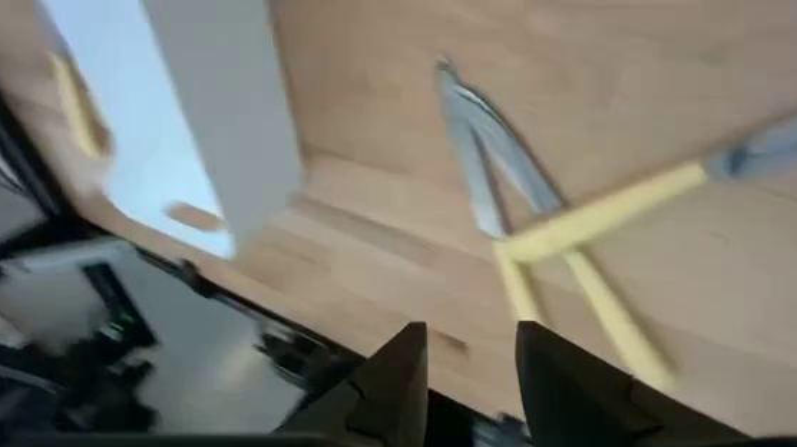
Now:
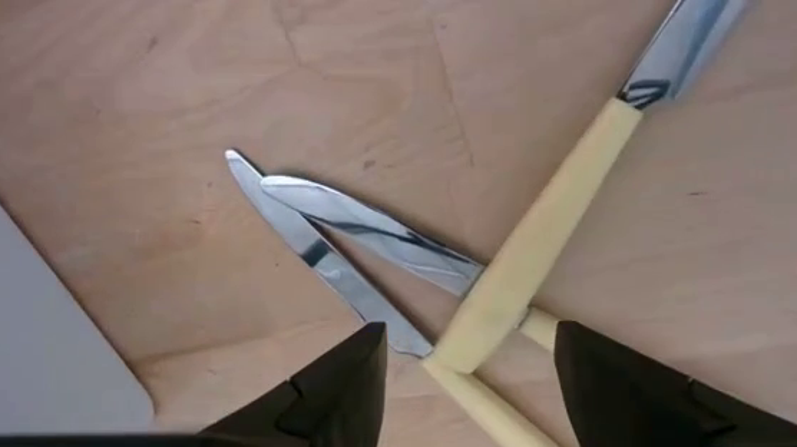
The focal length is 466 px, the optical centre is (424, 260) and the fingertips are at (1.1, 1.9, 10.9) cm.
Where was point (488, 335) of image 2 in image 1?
[542, 249]
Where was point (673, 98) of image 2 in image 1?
[735, 178]
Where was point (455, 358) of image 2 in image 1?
[515, 250]
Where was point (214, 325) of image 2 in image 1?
[371, 152]
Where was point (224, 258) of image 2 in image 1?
[402, 117]
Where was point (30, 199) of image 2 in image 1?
[293, 14]
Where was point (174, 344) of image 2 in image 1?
[339, 150]
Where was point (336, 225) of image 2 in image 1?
[486, 138]
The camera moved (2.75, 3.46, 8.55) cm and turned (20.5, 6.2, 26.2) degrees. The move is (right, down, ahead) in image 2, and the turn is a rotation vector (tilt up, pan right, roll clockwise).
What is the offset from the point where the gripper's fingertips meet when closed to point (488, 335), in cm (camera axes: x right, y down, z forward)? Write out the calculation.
In image 1: (542, 249)
Lens distortion: small
Corrected for the turn = (542, 249) rotated by (-20.5, -6.2, -26.2) degrees = (515, 372)
Parallax in y = 372 - 335 = 37 px
Pixels from centre = 372 - 260 = 112 px
Depth = (focal length · move down - pixels from centre · move ahead) / parallax = (466 · 3.46 - 112 · 8.55) / 37 = (1612.36 - 957.6) / 37 = 654.76 / 37 = 17.7 cm
Right of the camera = (x - centre x) · depth / focal length = (488 - 424) · 17.7 / 466 = 2.4 cm
Down from the camera = (y - centre y) · depth / focal length = (335 - 260) · 17.7 / 466 = 2.8 cm
From the fingertips = (right, down, depth) - fingertips = (2.4, 2.8, 17.7) - (1.1, 1.9, 10.9) = (1.3, 0.9, 6.8) cm
Between the fingers? no
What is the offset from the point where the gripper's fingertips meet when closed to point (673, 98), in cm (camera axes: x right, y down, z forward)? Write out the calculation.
In image 1: (735, 178)
Lens distortion: small
Corrected for the turn = (735, 178) rotated by (-20.5, -6.2, -26.2) degrees = (632, 234)
Parallax in y = 234 - 98 = 136 px
Pixels from centre = 234 - 260 = -26 px
Depth = (focal length · move down - pixels from centre · move ahead) / parallax = (466 · 3.46 - (-26) · 8.55) / 136 = (1612.36 - (-222.3)) / 136 = 1834.66 / 136 = 13.5 cm
Right of the camera = (x - centre x) · depth / focal length = (673 - 424) · 13.5 / 466 = 7.2 cm
Down from the camera = (y - centre y) · depth / focal length = (98 - 260) · 13.5 / 466 = -4.7 cm
From the fingertips = (right, down, depth) - fingertips = (7.2, -4.7, 13.5) - (1.1, 1.9, 10.9) = (6.1, -6.6, 2.6) cm
Between the fingers? no
